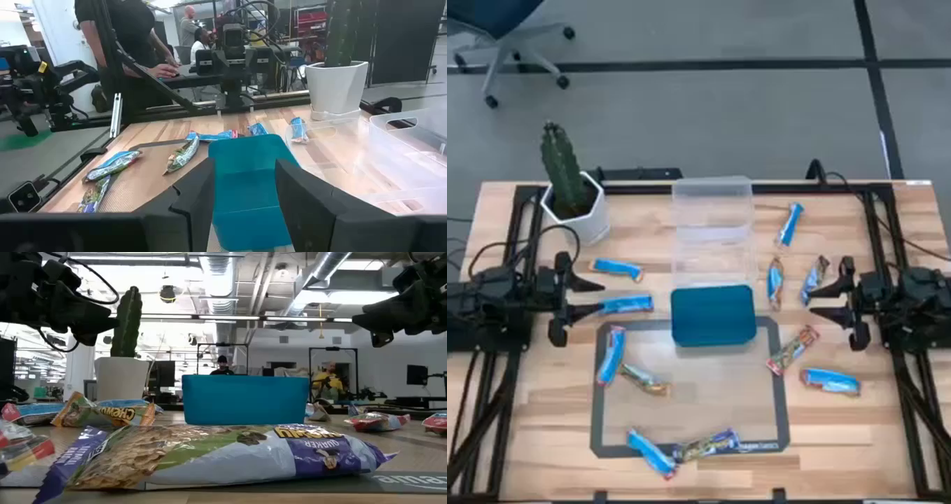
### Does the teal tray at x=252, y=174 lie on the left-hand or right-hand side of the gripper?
Right

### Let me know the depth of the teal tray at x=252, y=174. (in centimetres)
41.7 centimetres

